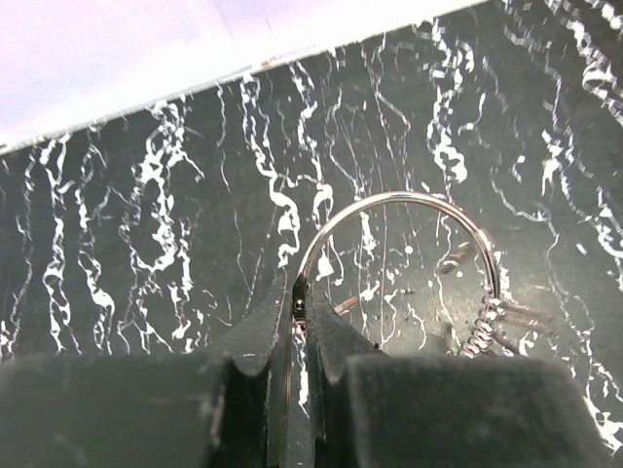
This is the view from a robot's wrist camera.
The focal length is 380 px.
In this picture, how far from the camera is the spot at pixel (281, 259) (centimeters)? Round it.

Close to 38 cm.

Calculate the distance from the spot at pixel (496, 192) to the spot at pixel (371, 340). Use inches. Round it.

Around 7 in, point to point.

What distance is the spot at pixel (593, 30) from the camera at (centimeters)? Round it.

Around 38 cm.

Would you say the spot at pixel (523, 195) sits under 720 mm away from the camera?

Yes

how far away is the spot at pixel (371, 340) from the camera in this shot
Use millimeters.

It's roughly 337 mm from the lens.

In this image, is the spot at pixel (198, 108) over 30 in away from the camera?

No

